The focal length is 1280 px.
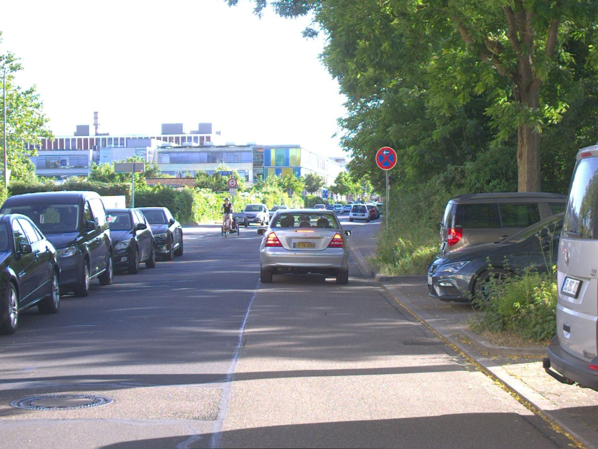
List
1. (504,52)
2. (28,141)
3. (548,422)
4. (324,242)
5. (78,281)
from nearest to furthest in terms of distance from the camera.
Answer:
1. (548,422)
2. (78,281)
3. (324,242)
4. (504,52)
5. (28,141)

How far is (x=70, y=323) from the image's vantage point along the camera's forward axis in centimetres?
1681

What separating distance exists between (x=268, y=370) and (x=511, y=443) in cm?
372

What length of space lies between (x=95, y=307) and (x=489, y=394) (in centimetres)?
999

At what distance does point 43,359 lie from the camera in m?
12.7

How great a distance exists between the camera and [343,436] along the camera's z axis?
28.1ft

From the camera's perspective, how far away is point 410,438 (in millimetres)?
8644

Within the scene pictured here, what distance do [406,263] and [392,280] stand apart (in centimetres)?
163

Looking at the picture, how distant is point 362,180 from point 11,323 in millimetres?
41141

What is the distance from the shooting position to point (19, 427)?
8807mm

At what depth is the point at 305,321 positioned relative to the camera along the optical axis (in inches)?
660

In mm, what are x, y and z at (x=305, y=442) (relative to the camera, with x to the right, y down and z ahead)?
(43, 1404, 8336)

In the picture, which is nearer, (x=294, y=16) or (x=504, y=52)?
(x=504, y=52)

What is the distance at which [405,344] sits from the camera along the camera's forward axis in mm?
14443

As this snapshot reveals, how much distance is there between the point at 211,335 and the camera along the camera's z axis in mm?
15040

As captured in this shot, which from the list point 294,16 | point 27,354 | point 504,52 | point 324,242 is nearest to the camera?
point 27,354

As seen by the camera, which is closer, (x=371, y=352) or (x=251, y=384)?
(x=251, y=384)

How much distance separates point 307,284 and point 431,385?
12.9 m

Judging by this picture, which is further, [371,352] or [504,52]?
[504,52]

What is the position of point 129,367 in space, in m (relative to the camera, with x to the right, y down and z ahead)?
(-1.58, 1.33, 11.91)

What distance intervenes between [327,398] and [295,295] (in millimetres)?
11293

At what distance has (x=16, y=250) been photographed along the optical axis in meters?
17.2

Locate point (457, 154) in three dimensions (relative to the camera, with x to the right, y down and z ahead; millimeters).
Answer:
(5144, -2258, 41687)
